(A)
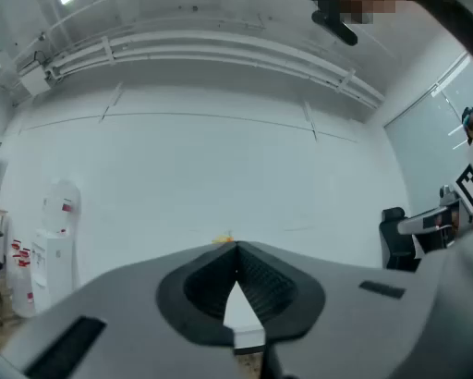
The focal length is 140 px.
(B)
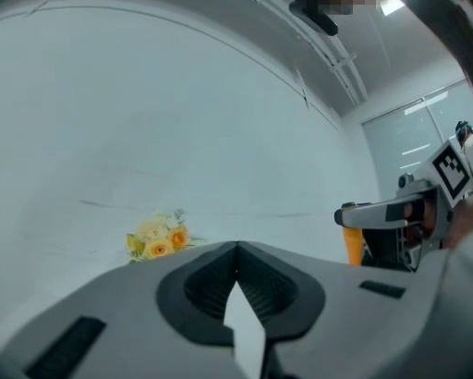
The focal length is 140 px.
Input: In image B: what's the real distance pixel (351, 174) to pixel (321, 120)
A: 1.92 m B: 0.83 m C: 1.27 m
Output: B
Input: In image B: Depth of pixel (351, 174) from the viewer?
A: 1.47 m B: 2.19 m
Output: A
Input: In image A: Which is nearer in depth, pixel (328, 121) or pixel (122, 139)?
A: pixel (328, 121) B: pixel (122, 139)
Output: B
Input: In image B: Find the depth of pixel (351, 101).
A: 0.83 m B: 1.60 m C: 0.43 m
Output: B
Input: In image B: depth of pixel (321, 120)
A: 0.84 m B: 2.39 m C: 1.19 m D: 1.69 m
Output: C
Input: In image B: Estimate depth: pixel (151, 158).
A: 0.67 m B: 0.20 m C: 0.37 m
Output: C
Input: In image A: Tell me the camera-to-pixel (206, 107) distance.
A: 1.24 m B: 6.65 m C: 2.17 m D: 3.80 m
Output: A
